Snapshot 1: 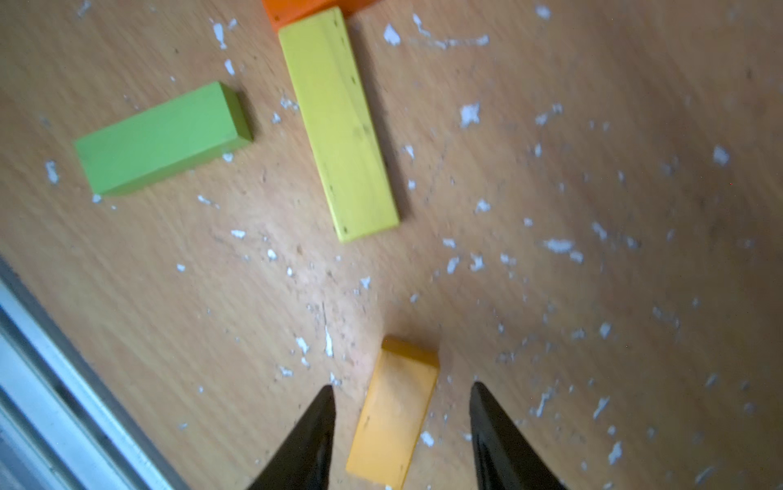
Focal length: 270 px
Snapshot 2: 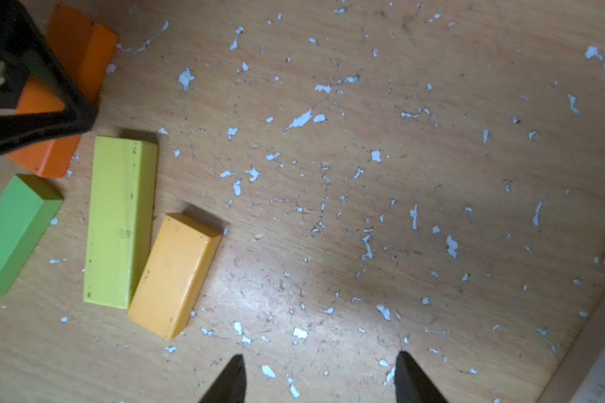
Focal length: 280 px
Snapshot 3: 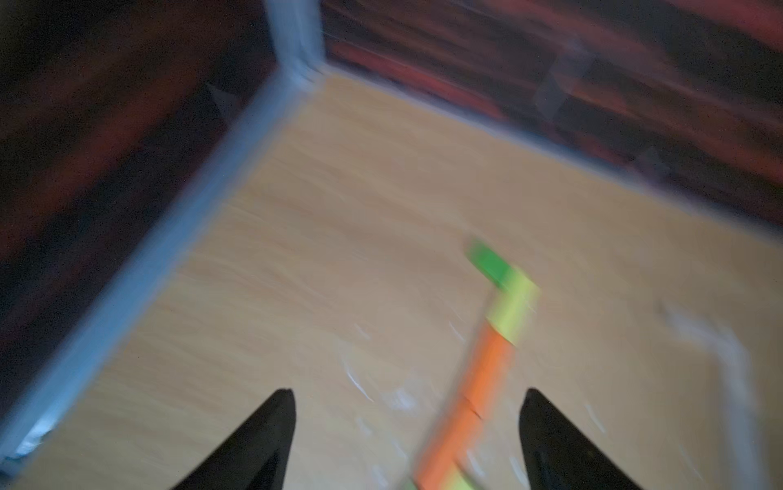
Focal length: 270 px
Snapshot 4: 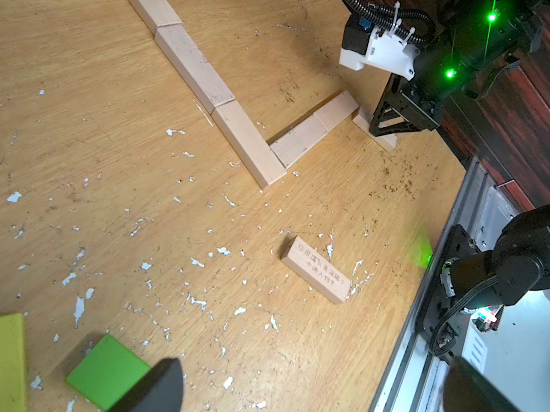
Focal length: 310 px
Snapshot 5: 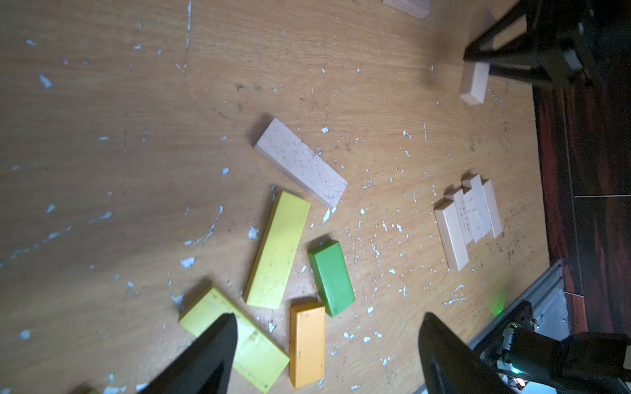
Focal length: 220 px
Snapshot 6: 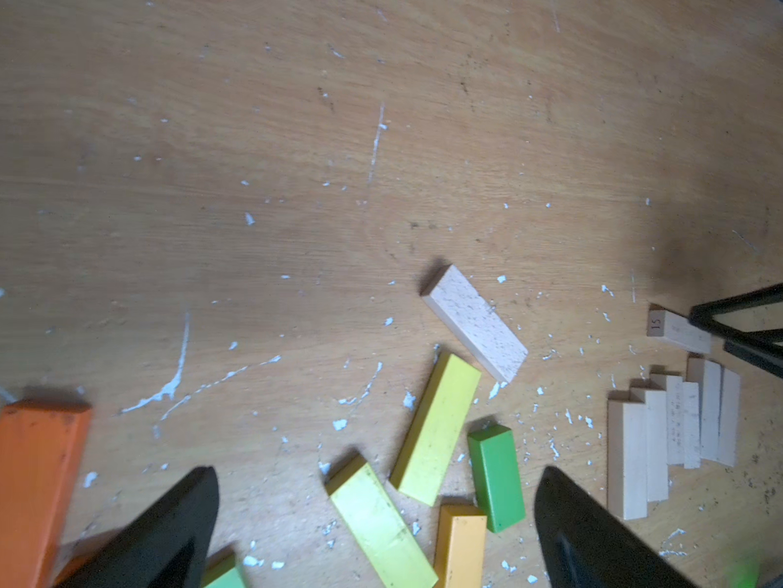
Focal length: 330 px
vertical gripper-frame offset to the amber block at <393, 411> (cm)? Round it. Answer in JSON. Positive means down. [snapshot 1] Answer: {"down_cm": 3}
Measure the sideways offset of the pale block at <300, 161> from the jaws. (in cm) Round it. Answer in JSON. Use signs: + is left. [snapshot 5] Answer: {"left_cm": 2}
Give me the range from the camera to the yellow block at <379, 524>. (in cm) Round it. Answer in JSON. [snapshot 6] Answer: {"result_cm": 20}
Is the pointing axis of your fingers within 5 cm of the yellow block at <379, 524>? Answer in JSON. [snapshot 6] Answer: {"result": false}
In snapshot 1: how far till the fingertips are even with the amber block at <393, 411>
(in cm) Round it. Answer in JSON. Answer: {"result_cm": 2}
